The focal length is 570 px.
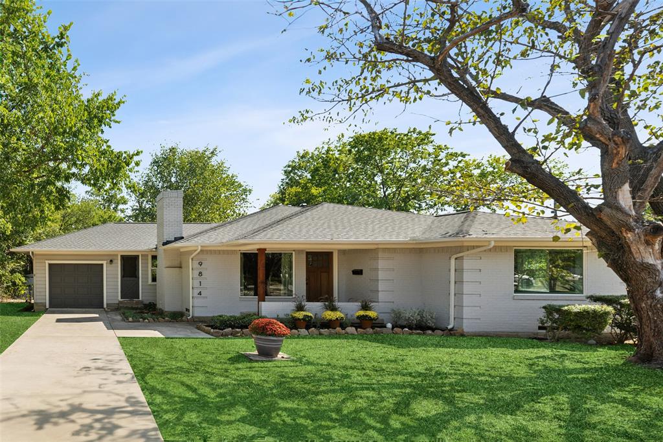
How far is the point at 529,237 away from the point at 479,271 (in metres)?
1.53

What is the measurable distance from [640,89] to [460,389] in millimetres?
6770

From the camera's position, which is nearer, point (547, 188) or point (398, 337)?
point (547, 188)

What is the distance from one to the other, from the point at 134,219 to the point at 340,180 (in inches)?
844

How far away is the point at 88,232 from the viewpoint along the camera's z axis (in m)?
25.3

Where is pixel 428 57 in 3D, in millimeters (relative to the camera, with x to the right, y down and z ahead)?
(1718, -2882, 10070)

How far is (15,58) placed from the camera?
634 inches

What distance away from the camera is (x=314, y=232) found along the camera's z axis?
16.5m

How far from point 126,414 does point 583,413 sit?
5.50m

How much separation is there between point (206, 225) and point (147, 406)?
65.0ft

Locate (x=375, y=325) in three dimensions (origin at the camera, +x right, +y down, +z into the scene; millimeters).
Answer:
(1279, 2996, 16469)

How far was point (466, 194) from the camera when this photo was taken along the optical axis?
10.6m

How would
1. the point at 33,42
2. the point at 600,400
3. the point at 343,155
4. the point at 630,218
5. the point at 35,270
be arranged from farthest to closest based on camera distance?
1. the point at 343,155
2. the point at 35,270
3. the point at 33,42
4. the point at 630,218
5. the point at 600,400

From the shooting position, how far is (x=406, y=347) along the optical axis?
12242 mm

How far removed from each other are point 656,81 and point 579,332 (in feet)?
19.0

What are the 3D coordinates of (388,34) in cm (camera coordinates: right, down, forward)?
(104, -340, 1044)

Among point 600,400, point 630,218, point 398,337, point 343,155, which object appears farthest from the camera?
point 343,155

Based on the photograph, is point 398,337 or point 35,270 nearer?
point 398,337

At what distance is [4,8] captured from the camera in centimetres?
1548

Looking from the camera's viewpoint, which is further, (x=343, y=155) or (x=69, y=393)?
(x=343, y=155)

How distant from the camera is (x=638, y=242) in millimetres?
9523

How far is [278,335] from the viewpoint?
35.2 ft

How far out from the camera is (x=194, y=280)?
18.1 meters
